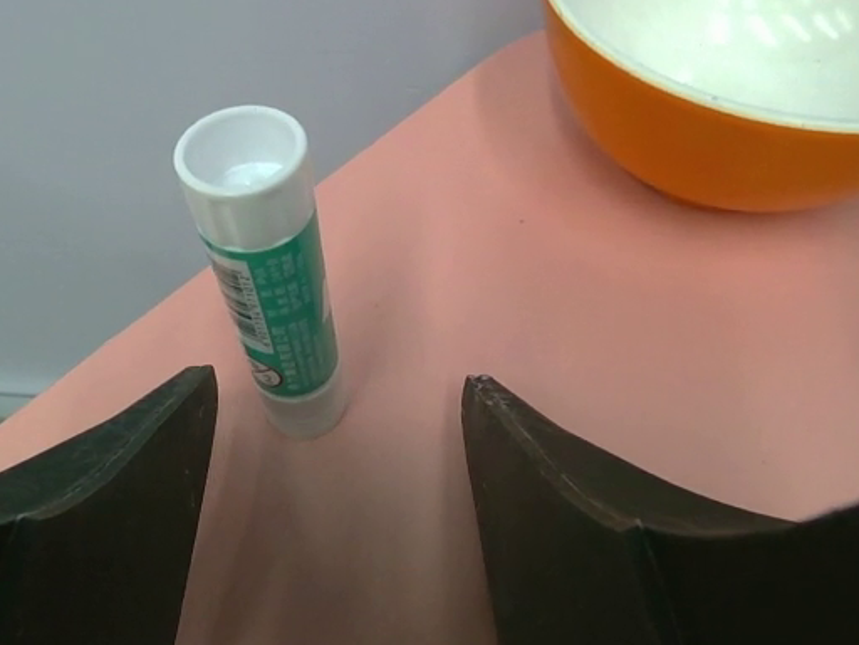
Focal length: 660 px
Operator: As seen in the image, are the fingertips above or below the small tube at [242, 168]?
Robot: Below.
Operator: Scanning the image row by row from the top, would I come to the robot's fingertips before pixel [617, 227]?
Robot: No.
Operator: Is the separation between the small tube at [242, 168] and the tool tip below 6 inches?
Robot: Yes.
